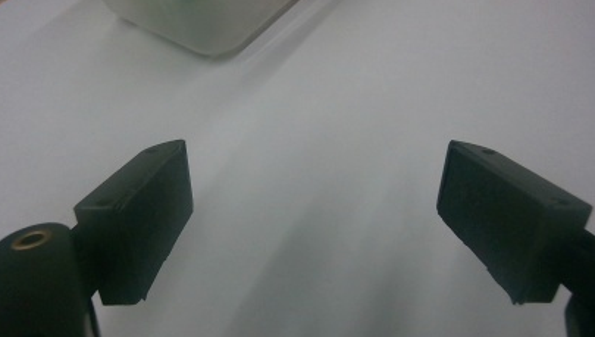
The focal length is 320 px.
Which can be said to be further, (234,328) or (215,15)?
(215,15)

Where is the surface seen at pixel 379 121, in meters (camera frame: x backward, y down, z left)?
(-0.160, -0.024, -0.041)

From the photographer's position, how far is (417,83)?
0.562ft

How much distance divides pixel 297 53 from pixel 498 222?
0.154 metres

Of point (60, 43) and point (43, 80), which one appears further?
point (60, 43)

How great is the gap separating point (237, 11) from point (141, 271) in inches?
6.12

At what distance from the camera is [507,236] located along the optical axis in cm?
7.5

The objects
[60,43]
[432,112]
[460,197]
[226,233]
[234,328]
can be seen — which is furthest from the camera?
[60,43]

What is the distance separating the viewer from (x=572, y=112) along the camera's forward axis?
0.489 feet

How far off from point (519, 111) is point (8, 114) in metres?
0.295

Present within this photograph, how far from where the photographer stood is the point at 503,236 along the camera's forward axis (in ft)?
0.249

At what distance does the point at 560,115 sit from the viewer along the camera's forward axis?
0.149 m

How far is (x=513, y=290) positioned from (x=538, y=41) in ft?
0.543

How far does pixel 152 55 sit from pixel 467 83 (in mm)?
197

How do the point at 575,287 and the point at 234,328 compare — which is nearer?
the point at 575,287

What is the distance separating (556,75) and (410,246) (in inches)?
4.86

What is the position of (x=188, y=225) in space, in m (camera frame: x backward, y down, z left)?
(-0.141, 0.025, 0.048)

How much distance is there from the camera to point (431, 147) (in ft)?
0.486

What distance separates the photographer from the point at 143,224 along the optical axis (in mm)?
75

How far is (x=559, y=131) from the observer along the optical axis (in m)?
0.144

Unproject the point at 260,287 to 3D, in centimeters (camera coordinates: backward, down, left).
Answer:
(-12.2, 4.6, 1.4)

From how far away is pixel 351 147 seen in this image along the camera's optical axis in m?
0.153

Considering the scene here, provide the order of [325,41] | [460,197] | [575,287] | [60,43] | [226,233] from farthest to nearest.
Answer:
1. [60,43]
2. [325,41]
3. [226,233]
4. [460,197]
5. [575,287]
